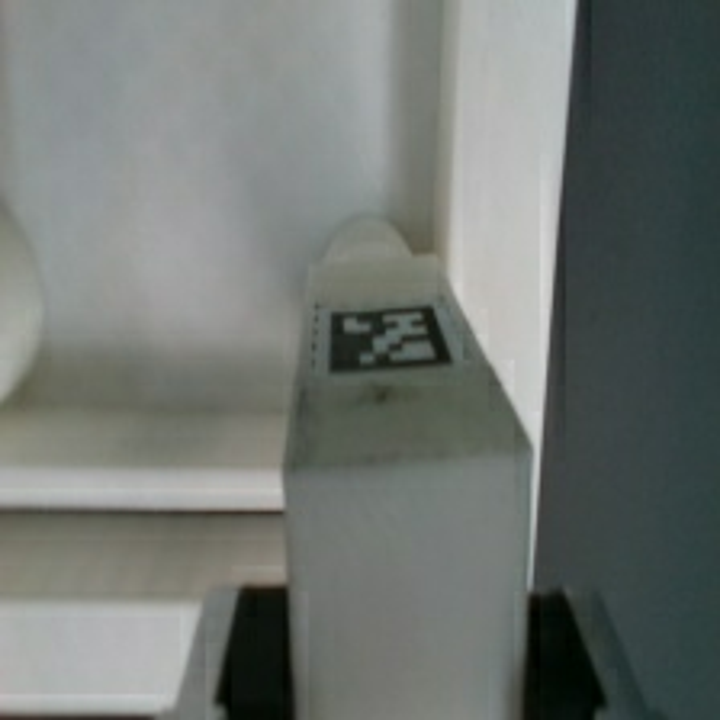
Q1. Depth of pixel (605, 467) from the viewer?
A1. 16.8 cm

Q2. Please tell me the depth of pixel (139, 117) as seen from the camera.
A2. 14.3 cm

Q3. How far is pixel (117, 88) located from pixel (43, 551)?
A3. 7.8 cm

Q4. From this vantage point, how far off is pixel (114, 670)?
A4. 14.6 cm

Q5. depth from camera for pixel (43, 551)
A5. 14.8 cm

